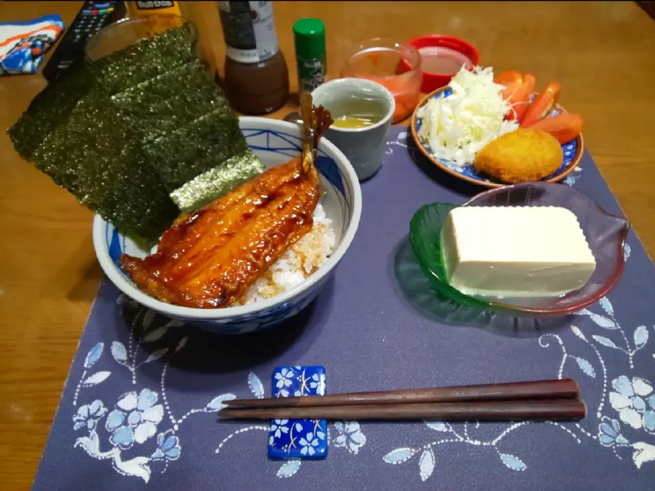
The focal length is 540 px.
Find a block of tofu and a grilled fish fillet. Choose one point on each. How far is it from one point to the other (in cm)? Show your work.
Block of tofu: at (516, 251), depth ≈ 34.9 cm
Grilled fish fillet: at (237, 230), depth ≈ 35.2 cm
Offset in the image plane ≈ 18.0 cm
Depth offset = 35.2 − 34.9 = 0.3 cm
Straight-line distance = √(offset in the image plane² + depth offset²) = √(18.0² + 0.3²) = 18.0 cm
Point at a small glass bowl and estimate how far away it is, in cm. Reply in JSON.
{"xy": [530, 194], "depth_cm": 41.5}
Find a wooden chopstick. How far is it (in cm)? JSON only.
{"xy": [426, 412], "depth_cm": 31.9}
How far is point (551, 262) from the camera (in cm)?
34.4
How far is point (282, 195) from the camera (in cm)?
37.1
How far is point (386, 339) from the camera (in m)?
0.36
